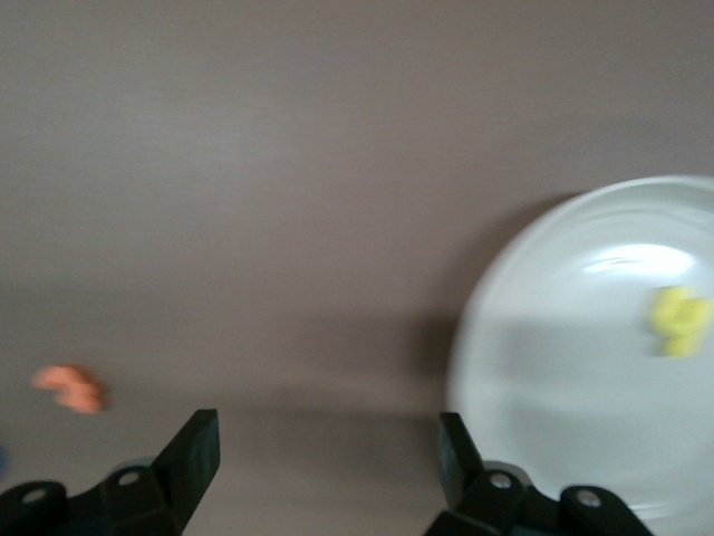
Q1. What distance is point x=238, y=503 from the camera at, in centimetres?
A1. Approximately 23.6 cm.

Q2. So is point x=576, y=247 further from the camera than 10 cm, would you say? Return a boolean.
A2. true

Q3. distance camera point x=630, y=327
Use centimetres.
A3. Roughly 22.5 cm.

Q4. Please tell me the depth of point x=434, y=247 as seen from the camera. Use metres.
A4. Maybe 0.228 m.

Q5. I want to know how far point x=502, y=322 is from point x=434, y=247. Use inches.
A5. roughly 2.0 in

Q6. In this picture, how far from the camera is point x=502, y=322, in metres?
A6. 0.219 m.

